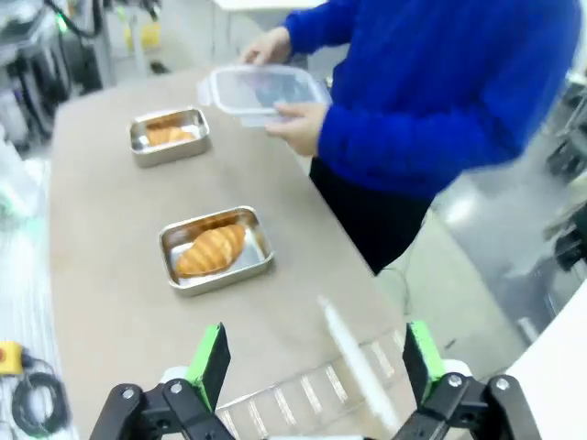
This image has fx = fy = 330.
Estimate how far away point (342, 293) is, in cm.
58.2
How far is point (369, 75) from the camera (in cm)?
51.9
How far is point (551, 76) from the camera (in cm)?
31.0
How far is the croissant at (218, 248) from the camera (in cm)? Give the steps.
Physical span ≈ 12.4 cm
Endpoints: (177, 261), (243, 242)
Span in the image = √((243 - 177)² + (261 - 242)²) = 69 px
Depth = focal length × physical span / span in the image = 330 × 12.4 / 69 = 59.3 cm
